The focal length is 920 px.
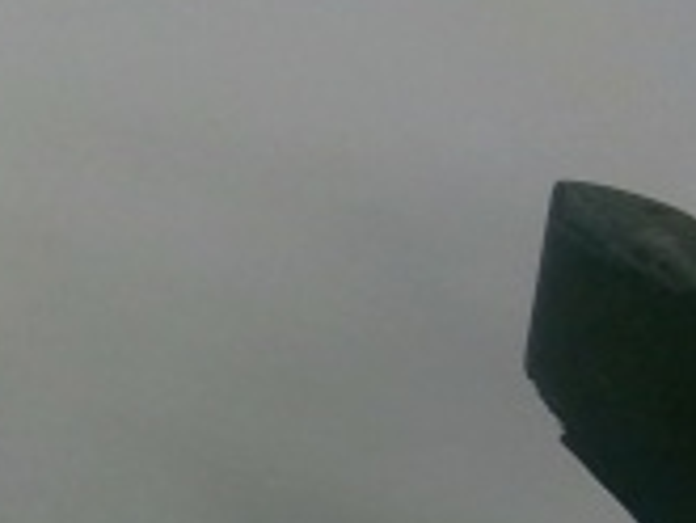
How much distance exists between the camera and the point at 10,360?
5.68 inches

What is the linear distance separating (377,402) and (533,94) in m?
0.079

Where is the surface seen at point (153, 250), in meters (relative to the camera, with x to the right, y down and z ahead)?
(-0.035, -0.002, 0.162)

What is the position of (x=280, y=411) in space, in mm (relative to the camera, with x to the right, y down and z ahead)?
(-11, 24, 150)

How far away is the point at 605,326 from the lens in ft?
0.312

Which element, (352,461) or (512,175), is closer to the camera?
(352,461)

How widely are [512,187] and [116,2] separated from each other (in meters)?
0.091

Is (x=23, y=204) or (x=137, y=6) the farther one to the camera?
(x=137, y=6)

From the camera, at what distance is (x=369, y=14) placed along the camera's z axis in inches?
8.04

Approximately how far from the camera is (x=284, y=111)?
185mm

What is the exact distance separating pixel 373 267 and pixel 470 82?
52 millimetres

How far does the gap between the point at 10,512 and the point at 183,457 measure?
2.8 cm

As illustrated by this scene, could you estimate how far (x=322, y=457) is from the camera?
0.147m

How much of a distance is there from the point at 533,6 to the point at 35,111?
0.367ft

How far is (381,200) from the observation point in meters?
0.177

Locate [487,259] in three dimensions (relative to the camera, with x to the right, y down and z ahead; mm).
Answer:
(24, 0, 174)

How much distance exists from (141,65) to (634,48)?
0.105m

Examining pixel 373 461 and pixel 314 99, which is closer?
pixel 373 461

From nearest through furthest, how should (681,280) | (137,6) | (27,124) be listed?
(681,280) < (27,124) < (137,6)

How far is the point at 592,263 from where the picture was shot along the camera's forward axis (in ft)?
0.315

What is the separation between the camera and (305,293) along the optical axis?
16.3cm

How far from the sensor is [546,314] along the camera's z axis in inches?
4.03

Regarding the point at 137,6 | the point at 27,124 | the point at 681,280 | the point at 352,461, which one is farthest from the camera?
the point at 137,6
